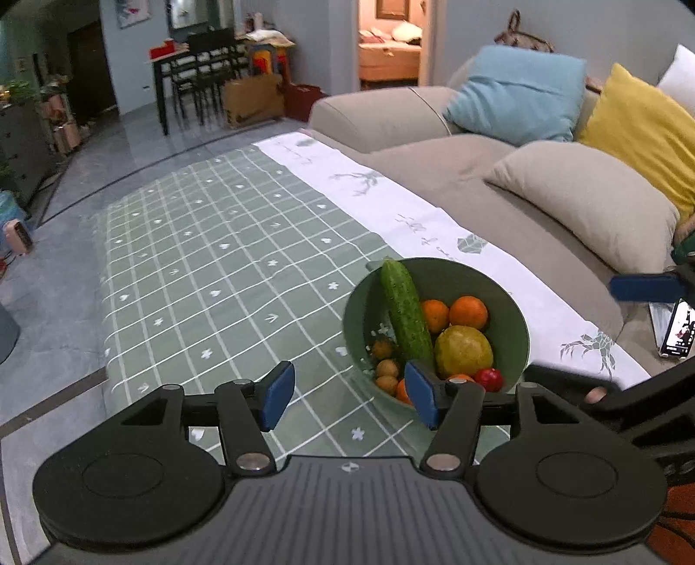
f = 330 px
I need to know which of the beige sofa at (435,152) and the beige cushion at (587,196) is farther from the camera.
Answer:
The beige sofa.
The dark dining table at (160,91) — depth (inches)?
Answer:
83.7 inches.
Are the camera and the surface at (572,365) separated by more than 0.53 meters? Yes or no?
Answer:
No.
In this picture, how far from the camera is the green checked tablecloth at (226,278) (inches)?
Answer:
18.4 inches.
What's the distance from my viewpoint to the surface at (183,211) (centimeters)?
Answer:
60.4 centimeters.
